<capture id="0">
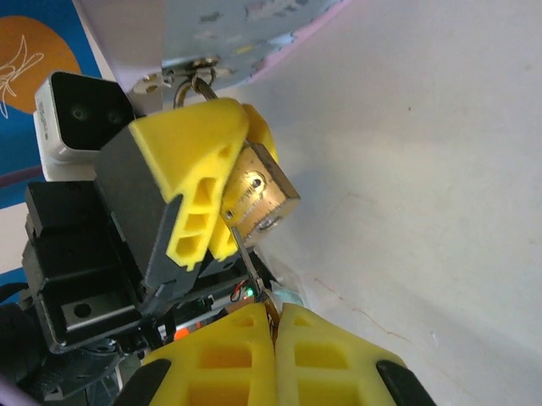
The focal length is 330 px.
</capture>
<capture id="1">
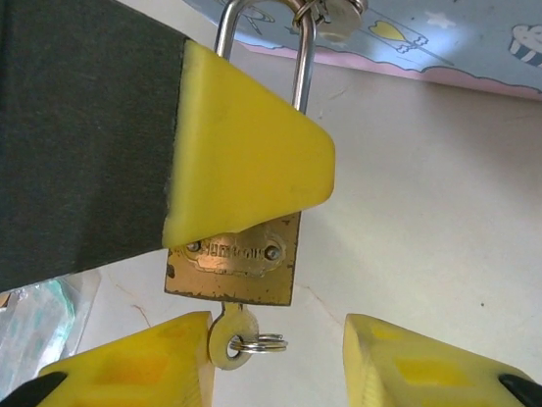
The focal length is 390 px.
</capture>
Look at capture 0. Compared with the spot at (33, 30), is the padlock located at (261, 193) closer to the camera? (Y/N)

Y

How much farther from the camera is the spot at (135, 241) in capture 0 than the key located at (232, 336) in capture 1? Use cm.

3.0cm

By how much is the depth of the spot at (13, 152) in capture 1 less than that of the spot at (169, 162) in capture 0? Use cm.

4.6cm

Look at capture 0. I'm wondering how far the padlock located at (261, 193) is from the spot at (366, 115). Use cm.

4.5cm

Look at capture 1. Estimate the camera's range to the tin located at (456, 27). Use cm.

8.2cm

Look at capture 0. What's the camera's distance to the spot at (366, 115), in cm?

11.4cm

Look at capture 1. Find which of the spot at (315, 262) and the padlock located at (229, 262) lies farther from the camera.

the spot at (315, 262)

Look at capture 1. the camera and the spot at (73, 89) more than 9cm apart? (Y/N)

N

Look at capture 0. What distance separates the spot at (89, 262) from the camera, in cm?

13.2cm

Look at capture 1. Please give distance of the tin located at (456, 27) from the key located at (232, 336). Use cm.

8.5cm

